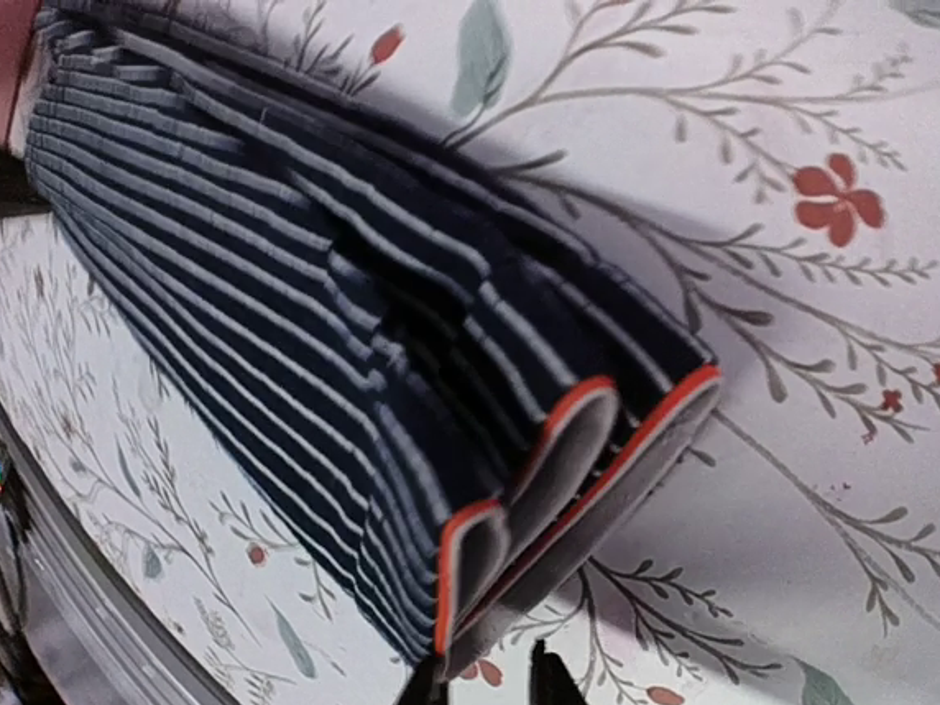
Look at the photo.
**In the frame, is the floral table cover seen at <786, 163> left or right of the gripper jaws?**
right

**Keeping the dark striped underwear roll seen at <451, 393> where it is, which way must the floral table cover seen at <786, 163> be moved to reach it, right or left?**
left

**In this photo, which way must the dark striped underwear roll seen at <451, 393> travel vertically to reach the floral table cover seen at <786, 163>: up or down?**
up

